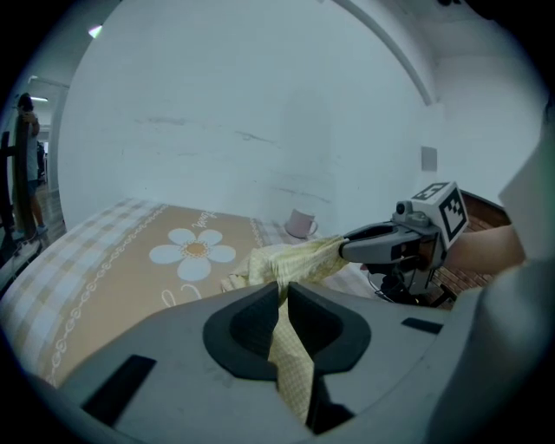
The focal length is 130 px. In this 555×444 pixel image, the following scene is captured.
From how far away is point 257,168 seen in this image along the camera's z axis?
1.436 feet

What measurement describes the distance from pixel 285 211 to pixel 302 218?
0.400ft

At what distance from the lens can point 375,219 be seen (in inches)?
30.48

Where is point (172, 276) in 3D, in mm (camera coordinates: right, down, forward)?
(-177, 92, 170)

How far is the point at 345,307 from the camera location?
0.197 feet

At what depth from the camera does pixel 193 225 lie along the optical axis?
1.066 feet

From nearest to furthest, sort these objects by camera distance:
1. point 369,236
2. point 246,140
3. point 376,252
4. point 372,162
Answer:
point 376,252, point 369,236, point 246,140, point 372,162

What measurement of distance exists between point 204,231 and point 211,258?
113 millimetres

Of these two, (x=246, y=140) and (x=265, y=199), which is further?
(x=265, y=199)

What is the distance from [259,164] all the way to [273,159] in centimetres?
5.4

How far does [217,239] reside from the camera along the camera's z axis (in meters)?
0.305

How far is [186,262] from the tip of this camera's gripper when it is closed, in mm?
209

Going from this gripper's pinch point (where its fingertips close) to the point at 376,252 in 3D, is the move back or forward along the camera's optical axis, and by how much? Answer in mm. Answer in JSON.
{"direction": "forward", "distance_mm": 28}

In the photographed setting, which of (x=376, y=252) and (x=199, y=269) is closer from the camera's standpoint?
(x=376, y=252)

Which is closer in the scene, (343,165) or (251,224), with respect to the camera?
(251,224)

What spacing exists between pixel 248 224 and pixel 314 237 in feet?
0.842

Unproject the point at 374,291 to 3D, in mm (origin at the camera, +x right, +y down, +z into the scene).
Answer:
(245, 187, 272)

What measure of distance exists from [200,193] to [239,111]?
307mm

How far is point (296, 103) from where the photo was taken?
377 millimetres

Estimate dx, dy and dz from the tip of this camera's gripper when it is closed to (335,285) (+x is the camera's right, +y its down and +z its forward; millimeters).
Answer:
(119, 97, 159)

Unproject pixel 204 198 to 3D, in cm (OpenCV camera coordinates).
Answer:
(-26.6, -7.8, 41.9)

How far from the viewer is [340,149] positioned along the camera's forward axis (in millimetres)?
502

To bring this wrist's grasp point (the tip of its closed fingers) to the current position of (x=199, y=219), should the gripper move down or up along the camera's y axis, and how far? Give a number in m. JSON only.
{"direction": "up", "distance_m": 0.055}

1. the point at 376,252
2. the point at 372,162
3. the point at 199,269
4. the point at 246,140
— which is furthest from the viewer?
the point at 372,162

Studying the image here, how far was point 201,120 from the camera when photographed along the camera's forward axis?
1.046 feet

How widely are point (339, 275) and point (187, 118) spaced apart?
0.649m

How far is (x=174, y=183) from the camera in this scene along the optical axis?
366 millimetres
